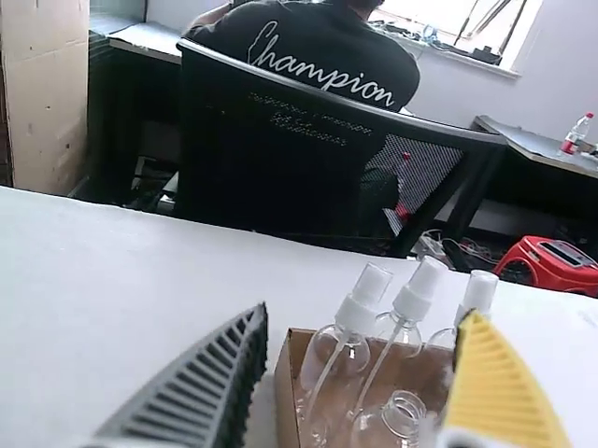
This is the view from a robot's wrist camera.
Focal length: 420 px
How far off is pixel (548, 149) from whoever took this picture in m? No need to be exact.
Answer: 2.1 m.
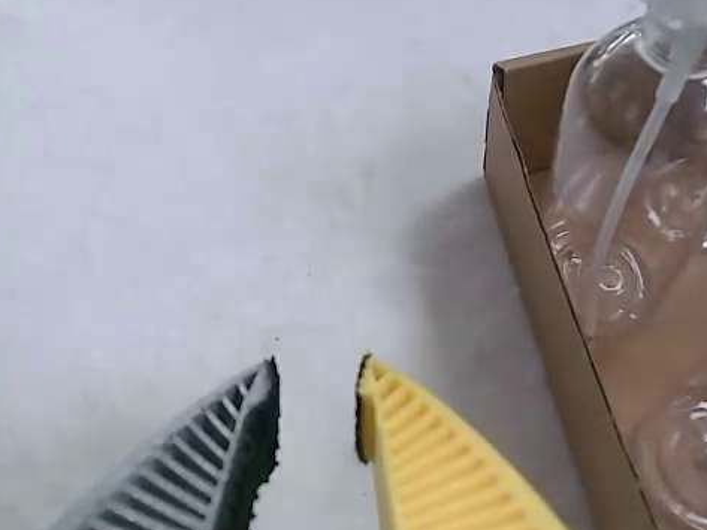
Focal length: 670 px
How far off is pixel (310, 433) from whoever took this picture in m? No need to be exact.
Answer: 0.2 m.
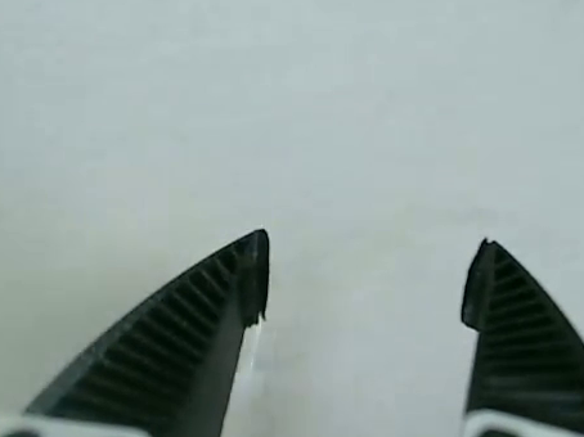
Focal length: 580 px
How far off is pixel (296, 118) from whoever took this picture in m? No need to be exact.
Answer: 0.2 m.
